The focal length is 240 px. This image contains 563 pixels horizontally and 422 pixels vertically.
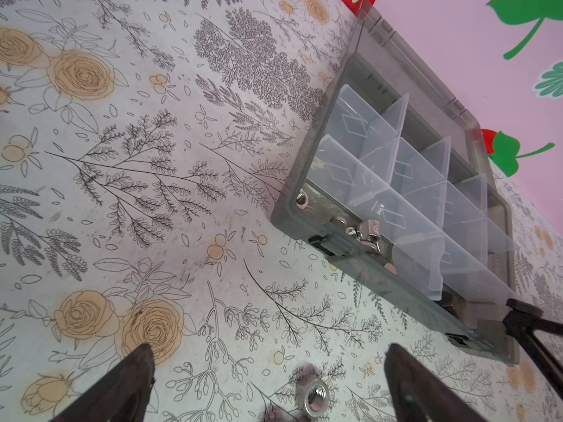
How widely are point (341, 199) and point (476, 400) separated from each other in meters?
0.279

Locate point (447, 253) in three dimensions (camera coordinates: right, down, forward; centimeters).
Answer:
(17.2, 4.2, 25.3)

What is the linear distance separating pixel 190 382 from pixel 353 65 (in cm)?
31.6

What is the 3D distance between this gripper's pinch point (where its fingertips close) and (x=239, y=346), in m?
0.096

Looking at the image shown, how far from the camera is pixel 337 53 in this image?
33.5 cm

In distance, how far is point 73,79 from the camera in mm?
171

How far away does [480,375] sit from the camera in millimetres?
297

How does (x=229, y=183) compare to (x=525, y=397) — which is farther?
(x=525, y=397)

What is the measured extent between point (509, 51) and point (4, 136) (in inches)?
23.82

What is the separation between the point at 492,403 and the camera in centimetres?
29.3

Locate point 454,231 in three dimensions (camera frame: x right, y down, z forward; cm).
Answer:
(21.4, 2.5, 30.4)

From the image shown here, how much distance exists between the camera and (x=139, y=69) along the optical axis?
197 mm

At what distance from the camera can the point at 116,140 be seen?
17.4 cm

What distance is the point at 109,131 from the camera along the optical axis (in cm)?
17.3

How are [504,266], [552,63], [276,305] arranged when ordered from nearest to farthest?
[276,305]
[504,266]
[552,63]

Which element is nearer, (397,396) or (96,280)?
(397,396)

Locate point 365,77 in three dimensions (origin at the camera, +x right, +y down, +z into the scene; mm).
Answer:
(93, -140, 277)

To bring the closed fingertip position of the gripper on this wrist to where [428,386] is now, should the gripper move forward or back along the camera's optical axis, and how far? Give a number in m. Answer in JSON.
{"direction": "back", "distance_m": 0.022}

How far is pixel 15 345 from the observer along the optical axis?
0.121 m

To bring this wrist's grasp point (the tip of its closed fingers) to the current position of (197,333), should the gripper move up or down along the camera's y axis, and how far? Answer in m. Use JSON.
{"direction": "down", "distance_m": 0.027}

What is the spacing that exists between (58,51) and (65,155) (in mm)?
78

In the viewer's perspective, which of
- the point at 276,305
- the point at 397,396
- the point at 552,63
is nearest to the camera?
the point at 397,396

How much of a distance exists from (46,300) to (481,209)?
41.0 cm

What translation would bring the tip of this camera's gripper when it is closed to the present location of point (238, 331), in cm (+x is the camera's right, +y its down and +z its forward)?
(-2.9, 3.2, 8.5)

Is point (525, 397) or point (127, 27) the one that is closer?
point (127, 27)

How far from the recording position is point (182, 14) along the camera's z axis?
0.763ft

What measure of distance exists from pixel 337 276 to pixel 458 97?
42.9 centimetres
